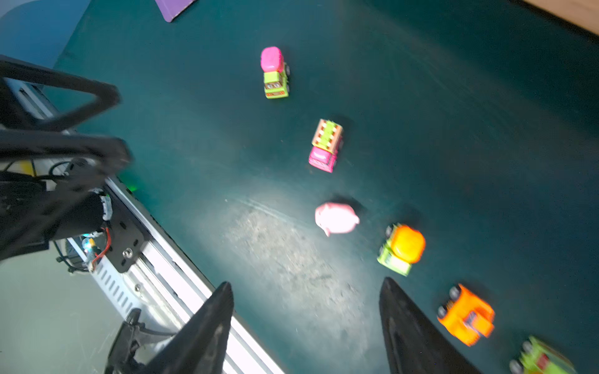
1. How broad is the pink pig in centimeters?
4.4 cm
